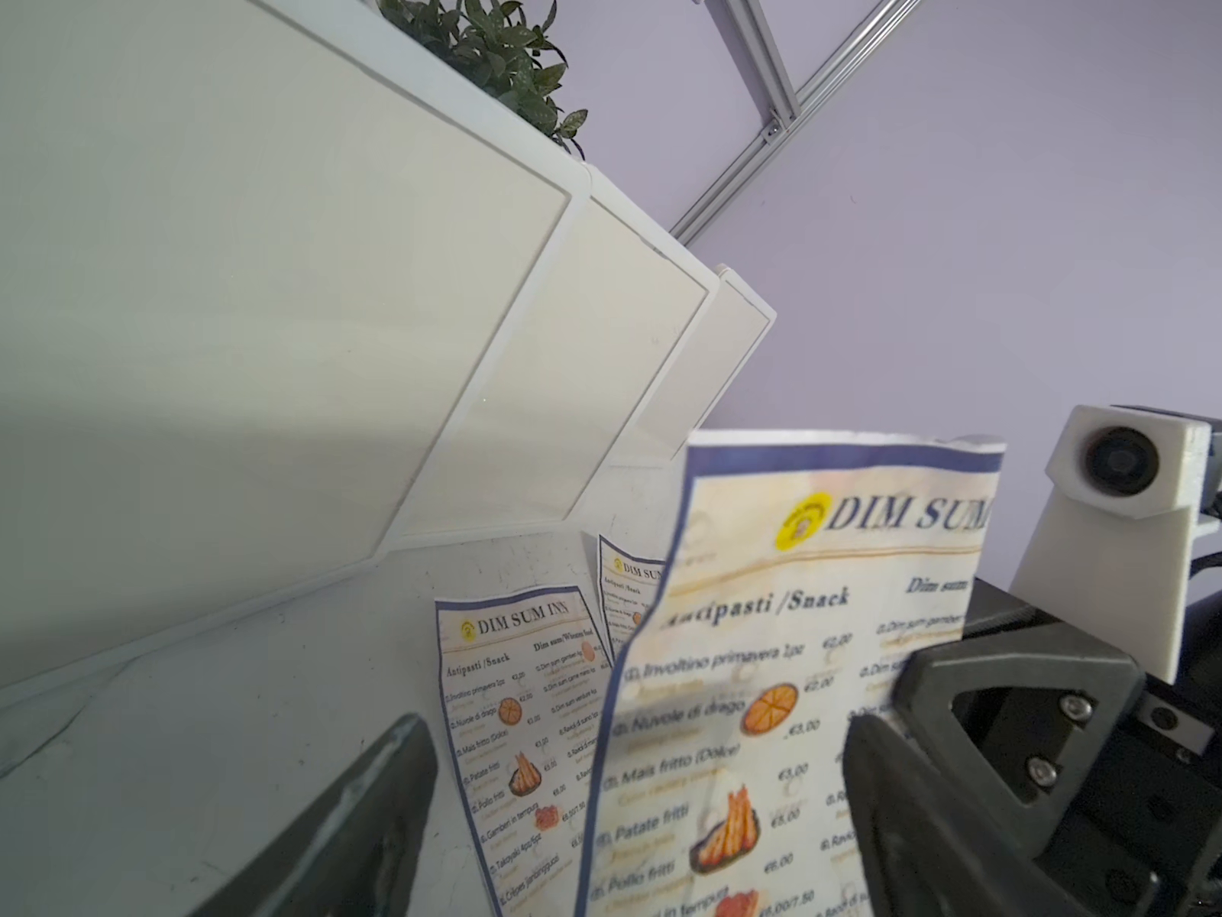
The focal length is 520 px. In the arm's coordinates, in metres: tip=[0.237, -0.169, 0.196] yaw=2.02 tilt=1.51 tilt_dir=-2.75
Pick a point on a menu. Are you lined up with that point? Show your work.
Menu: at (524, 660)
Going straight down, the gripper lands at: (643, 746)
Offset right in the picture ≈ 0.072 m (measured parallel to the ground, though from here the point appears left of the landing spot)
Offset up in the picture ≈ 0.154 m
Picture right, in the arm's axes = (cos(yaw), sin(yaw)) = (cos(2.02), sin(2.02)) = (-0.434, 0.901)
Picture up, in the arm's axes = (-sin(yaw), cos(yaw)) = (-0.901, -0.434)
Move = offset right × picture right + offset up × picture up = 0.072 × (-0.434, 0.901) + 0.154 × (-0.901, -0.434) = (-0.170, -0.002) m
Goal = tip + move = (0.237, -0.169) + (-0.170, -0.002) = (0.067, -0.171) m
Distance to move = √((-0.170)² + (-0.002)²) = 0.170 m
Lined up (within 0.02 m)? 0.170 ≥ 0.02, so no
